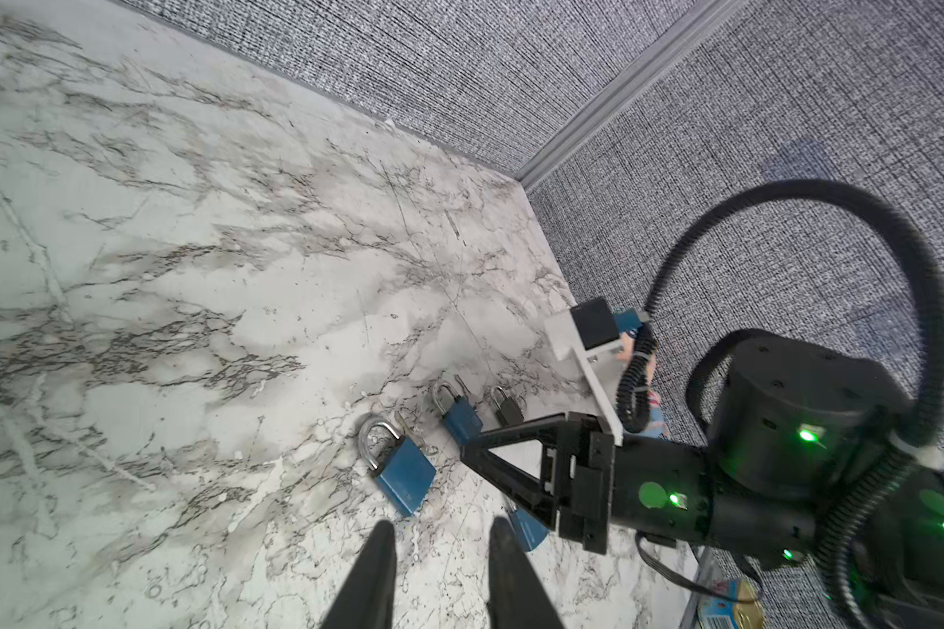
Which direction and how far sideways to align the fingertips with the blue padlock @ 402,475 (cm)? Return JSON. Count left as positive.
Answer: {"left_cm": 2.6}
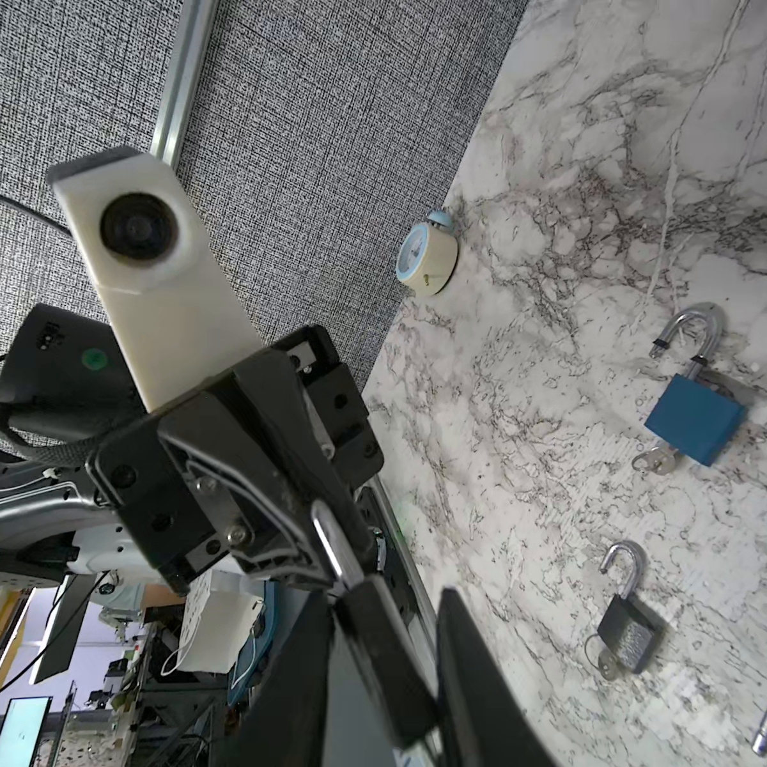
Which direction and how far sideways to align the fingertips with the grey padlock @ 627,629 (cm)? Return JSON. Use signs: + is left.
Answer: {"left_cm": -15.4}
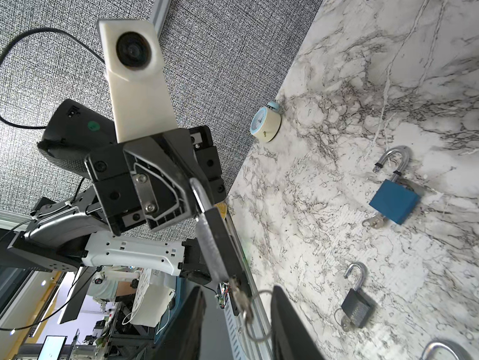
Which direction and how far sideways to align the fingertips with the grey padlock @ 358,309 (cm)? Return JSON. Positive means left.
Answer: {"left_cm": -15.0}
